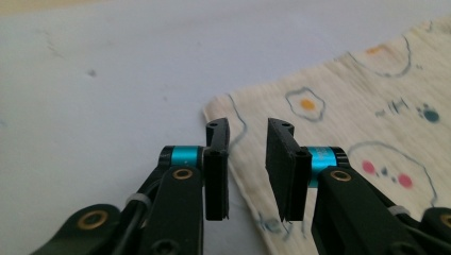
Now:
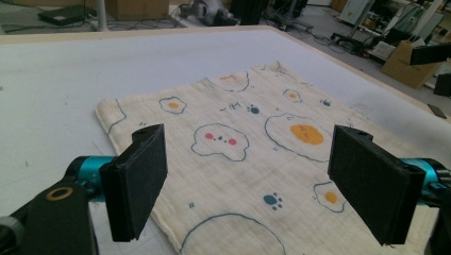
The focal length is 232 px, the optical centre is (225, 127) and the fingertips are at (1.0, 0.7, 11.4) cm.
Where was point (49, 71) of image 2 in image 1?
[141, 45]
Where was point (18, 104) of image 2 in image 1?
[111, 99]
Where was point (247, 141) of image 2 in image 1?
[430, 183]
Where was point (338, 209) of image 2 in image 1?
out of view
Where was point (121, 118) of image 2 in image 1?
[241, 130]
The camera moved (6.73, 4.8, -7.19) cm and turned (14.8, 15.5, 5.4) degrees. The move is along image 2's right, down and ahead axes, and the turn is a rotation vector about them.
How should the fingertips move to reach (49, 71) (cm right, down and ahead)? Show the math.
Match in image 1: (141, 45)
Lens distortion: small
Without the rotation = (141, 45) rotated by (-14.8, -15.5, -5.4) degrees = (62, 113)
Disparity in y = 113 - 71 = 42 px
Pixels from centre = 113 - 127 = -14 px
Depth = (focal length * move down - pixels from centre * move ahead) / disparity = (232 * 4.8 - (-14) * (-7.19)) / 42 = (1113.6 - 100.66) / 42 = 1012.94 / 42 = 24.1 cm
Right of the camera ≈ -18.6 cm
Down from the camera ≈ -5.9 cm
Offset = (right, down, depth) - fingertips = (-18.6, -5.9, 24.1) - (1.0, 0.7, 11.4) = (-19.6, -6.6, 12.7) cm
Between the fingers? no
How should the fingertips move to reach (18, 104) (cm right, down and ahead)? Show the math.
Match in image 1: (111, 99)
Lens distortion: small
Without the rotation = (111, 99) rotated by (-14.8, -15.5, -5.4) degrees = (17, 177)
Disparity in y = 177 - 104 = 73 px
Pixels from centre = 177 - 127 = 50 px
Depth = (focal length * move down - pixels from centre * move ahead) / disparity = (232 * 4.8 - 50 * (-7.19)) / 73 = (1113.6 - (-359.5)) / 73 = 1473.1 / 73 = 20.2 cm
Right of the camera ≈ -18.3 cm
Down from the camera ≈ -2.0 cm
Offset = (right, down, depth) - fingertips = (-18.3, -2.0, 20.2) - (1.0, 0.7, 11.4) = (-19.3, -2.7, 8.8) cm
Between the fingers? no
